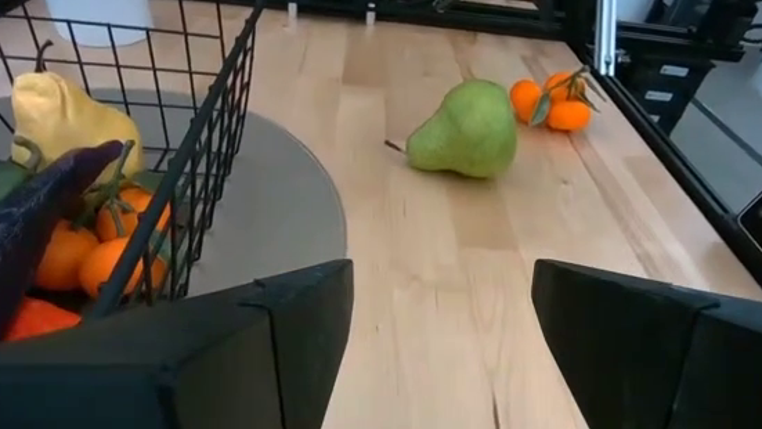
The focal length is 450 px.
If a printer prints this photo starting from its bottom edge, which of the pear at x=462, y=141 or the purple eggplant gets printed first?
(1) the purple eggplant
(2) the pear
1
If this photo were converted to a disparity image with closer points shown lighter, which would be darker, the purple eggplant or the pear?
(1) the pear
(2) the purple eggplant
1
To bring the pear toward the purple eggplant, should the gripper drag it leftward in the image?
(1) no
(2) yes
2
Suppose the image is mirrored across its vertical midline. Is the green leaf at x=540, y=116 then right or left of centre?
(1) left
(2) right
1
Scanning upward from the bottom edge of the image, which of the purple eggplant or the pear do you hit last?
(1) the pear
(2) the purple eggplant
1
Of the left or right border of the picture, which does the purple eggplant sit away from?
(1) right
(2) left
1
